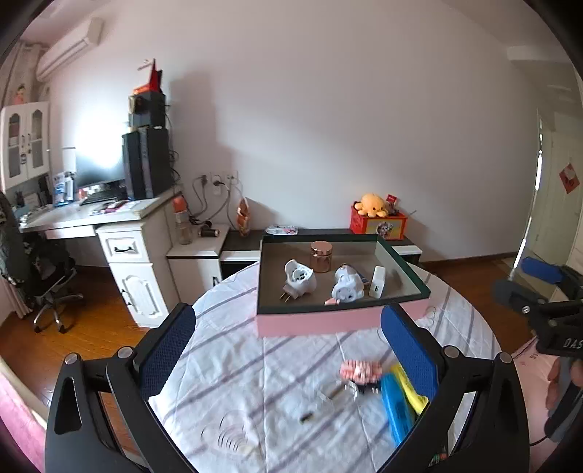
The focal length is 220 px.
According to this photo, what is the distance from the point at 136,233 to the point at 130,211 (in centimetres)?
10.1

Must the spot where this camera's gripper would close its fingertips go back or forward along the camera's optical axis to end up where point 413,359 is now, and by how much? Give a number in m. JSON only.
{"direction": "back", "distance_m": 0.061}

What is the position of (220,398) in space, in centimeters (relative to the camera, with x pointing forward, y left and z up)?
(20.8, 7.8, -18.8)

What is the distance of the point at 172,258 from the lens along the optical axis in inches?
42.50

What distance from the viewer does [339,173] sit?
4.397ft

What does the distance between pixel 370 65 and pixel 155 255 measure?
168.6 centimetres

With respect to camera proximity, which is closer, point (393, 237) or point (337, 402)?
point (337, 402)

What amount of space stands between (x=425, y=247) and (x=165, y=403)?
194.3 centimetres

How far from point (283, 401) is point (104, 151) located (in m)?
1.607

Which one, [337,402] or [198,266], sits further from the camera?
[198,266]

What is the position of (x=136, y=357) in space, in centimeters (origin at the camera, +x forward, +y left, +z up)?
(6.0, 5.5, -4.3)

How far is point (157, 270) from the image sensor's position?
0.971m

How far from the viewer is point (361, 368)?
0.207m

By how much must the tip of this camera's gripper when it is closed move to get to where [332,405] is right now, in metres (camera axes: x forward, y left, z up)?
(0.073, -0.054, -0.157)

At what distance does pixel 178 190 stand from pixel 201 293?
63.6 cm

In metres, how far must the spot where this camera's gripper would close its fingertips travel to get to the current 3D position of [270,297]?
0.262

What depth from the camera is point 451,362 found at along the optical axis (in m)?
0.055

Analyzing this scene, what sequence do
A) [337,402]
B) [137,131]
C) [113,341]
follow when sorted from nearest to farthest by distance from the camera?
[337,402]
[137,131]
[113,341]

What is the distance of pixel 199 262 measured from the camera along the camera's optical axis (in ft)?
3.596

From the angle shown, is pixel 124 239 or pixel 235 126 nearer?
pixel 124 239

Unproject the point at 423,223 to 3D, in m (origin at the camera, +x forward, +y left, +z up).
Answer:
(1.523, -1.078, 0.126)

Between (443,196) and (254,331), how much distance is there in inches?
70.32

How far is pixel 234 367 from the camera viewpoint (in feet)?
0.828

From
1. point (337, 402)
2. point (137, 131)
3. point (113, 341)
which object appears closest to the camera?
point (337, 402)

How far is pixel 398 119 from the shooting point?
120.0cm

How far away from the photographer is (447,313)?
1.058ft

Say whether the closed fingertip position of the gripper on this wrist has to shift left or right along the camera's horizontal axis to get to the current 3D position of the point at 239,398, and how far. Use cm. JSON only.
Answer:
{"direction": "left", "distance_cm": 5.5}
